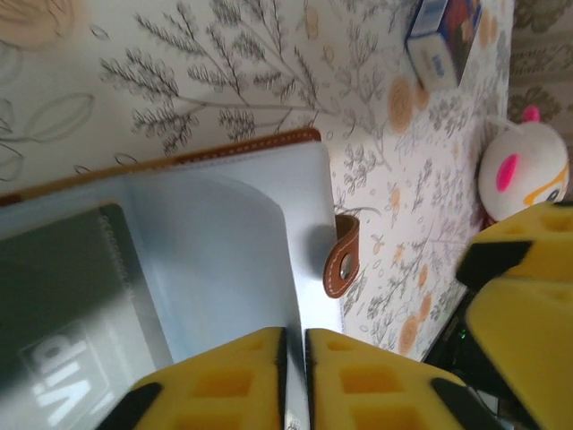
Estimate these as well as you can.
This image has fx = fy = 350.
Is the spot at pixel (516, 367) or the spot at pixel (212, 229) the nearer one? The spot at pixel (516, 367).
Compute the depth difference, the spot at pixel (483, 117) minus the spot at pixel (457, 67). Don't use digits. Sixteen centimetres.
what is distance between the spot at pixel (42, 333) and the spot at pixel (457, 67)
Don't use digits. Twenty-eight centimetres.
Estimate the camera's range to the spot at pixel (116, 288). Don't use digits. Eleven centimetres.
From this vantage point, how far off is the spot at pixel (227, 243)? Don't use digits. Eleven centimetres.
